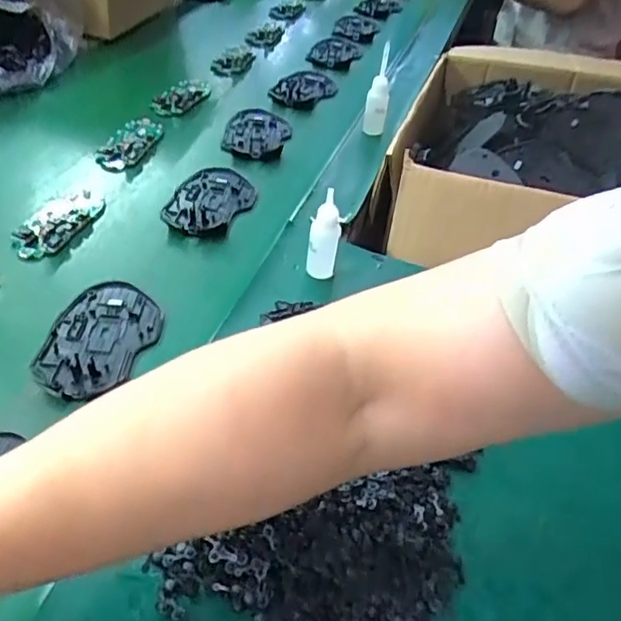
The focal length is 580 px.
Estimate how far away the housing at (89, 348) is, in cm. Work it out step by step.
Edges: (138, 288), (54, 395)
Real size ≈ 9.7 cm
Apparent size = sqrt((138 - 54)^2 + (395 - 288)^2) = 136 px
Depth = focal length * real size / apparent size = 580 * 9.7 / 136 = 41.4 cm
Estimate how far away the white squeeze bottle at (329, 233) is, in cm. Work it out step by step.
Edges: (333, 188), (310, 276)
Real size ≈ 7.2 cm
Apparent size = sqrt((333 - 310)^2 + (276 - 188)^2) = 91 px
Depth = focal length * real size / apparent size = 580 * 7.2 / 91 = 45.9 cm
